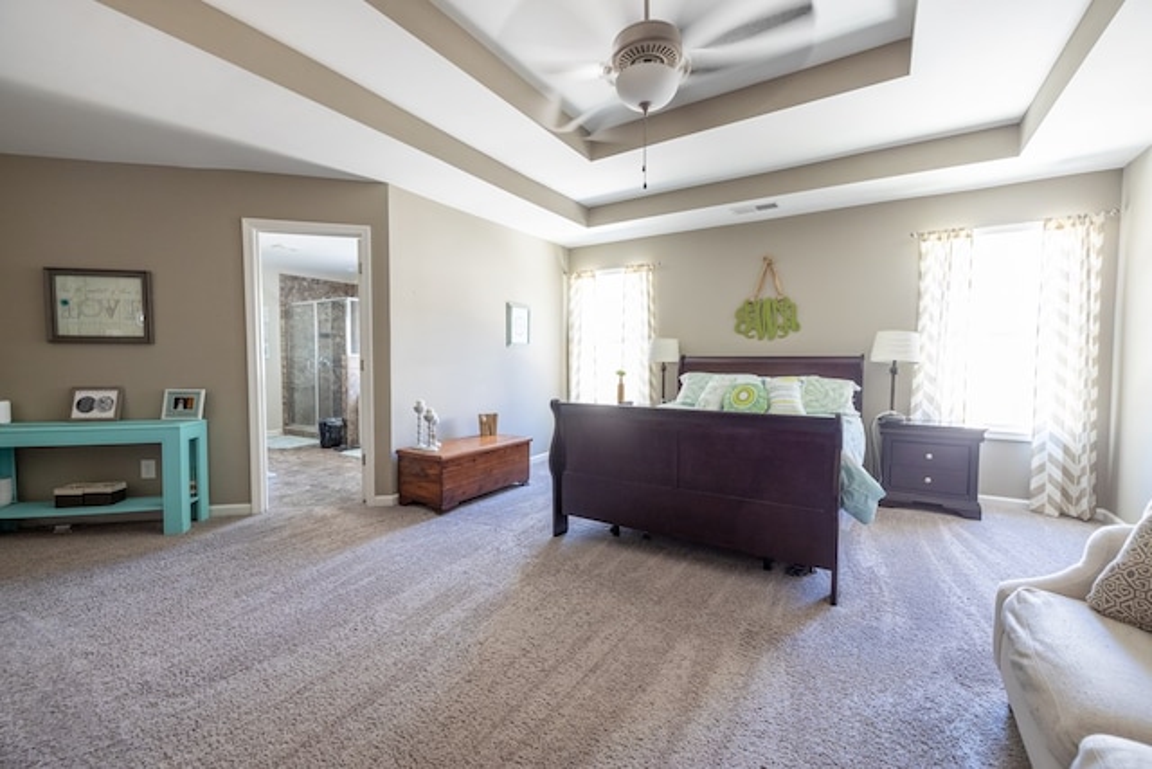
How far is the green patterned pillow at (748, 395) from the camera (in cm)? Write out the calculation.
Opposite edges: (723, 399), (769, 399)
True size ≈ 37.8 cm
Size in pixels = 769 - 723 = 46 px
Focal length ≈ 470 px
Distance = focal length * true size / size in pixels = 470 * 37.8 / 46 = 386.2 cm
